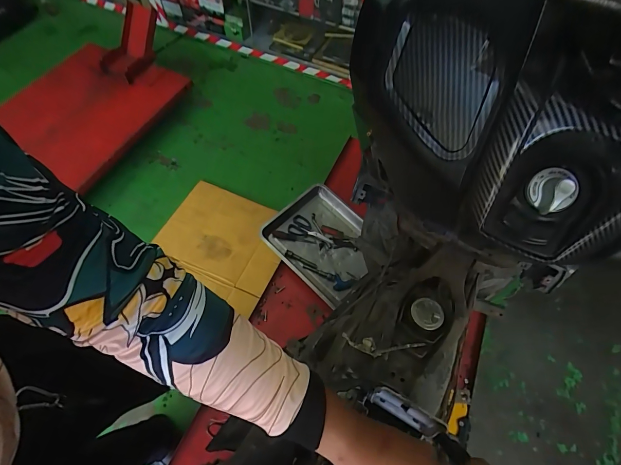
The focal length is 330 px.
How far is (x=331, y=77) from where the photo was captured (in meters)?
1.98

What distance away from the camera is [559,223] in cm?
32.2

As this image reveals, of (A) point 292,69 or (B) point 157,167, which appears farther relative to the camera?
(A) point 292,69

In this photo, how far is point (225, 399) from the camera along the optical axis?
0.977ft

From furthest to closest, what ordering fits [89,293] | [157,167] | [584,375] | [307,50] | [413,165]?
[307,50]
[157,167]
[584,375]
[413,165]
[89,293]

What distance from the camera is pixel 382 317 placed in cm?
59.3

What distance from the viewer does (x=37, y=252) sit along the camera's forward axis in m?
0.21

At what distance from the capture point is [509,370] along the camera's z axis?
1177 mm

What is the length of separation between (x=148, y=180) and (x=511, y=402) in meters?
1.82

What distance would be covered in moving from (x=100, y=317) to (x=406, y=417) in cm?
39.3

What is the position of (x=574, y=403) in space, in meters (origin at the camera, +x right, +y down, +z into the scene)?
(0.930, 0.603, 1.145)

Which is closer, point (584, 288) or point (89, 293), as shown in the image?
point (89, 293)

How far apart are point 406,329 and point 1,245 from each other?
20.98 inches

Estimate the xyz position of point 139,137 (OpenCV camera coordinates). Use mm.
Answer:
(-877, -485, 1667)

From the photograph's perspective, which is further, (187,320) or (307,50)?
(307,50)

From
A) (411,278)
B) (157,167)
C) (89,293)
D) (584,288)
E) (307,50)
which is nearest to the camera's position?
(89,293)

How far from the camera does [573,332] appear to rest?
4.173 ft

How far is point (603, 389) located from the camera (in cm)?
117.3

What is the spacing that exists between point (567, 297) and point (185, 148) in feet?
6.18

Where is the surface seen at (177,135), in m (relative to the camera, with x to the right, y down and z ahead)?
(-0.686, -0.501, 1.676)

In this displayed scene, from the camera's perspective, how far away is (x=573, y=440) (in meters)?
1.09

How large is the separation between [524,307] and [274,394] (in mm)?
1343

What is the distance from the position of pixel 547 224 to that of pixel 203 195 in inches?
57.35
